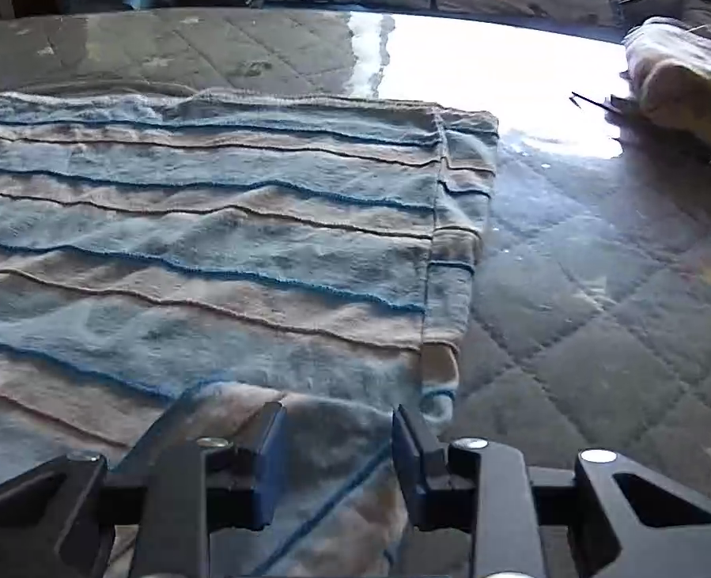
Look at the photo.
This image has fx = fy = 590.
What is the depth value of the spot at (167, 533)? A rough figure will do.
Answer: about 3 inches
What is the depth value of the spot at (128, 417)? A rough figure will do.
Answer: about 8 inches
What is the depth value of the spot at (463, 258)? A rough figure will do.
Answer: about 10 inches
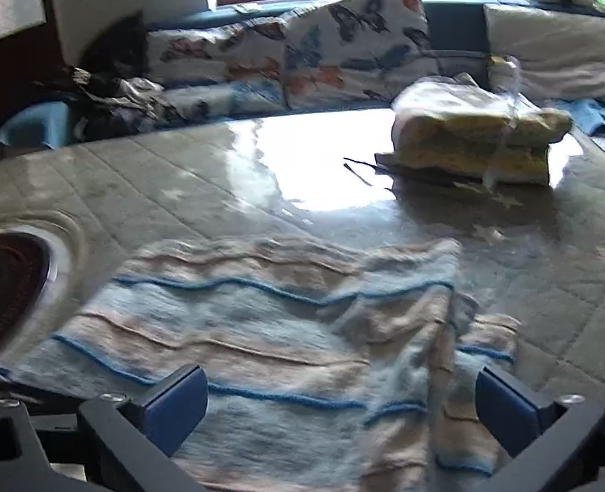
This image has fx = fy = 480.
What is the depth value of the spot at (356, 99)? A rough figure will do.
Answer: about 68 inches
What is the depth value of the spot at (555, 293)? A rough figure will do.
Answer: about 10 inches
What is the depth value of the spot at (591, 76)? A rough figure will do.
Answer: about 61 inches
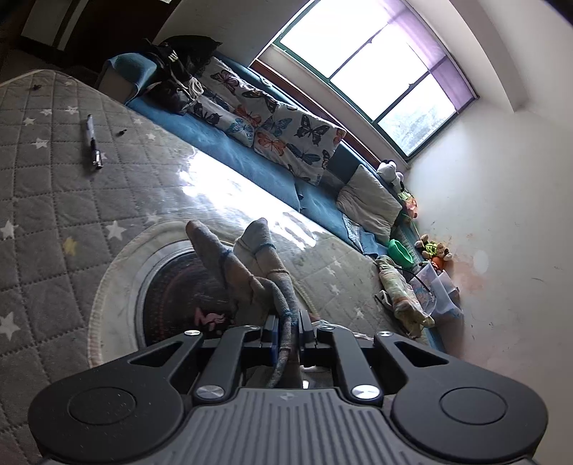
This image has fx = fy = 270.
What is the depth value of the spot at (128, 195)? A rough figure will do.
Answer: about 11 inches
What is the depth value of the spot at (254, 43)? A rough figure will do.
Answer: about 58 inches
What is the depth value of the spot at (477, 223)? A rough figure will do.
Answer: about 73 inches
